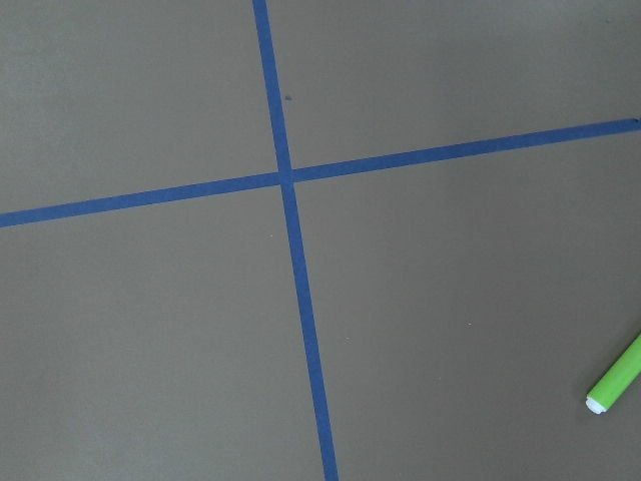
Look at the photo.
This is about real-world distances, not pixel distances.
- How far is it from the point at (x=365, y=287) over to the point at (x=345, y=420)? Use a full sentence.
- Measured point to point, the point at (x=365, y=287) and the point at (x=345, y=420) are 102 millimeters apart.
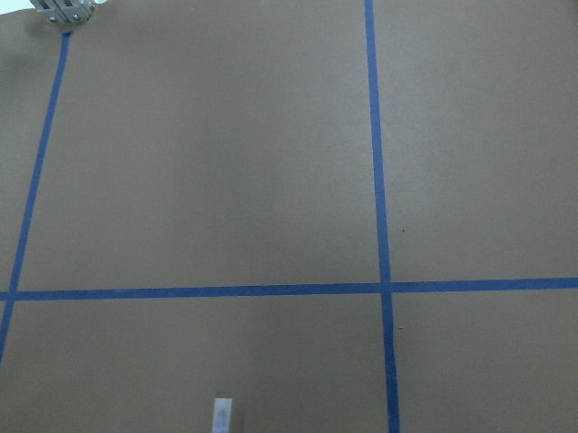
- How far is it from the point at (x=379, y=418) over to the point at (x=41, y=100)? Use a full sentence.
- Measured point to point, the point at (x=379, y=418) and the point at (x=41, y=100) are 543 millimeters apart.
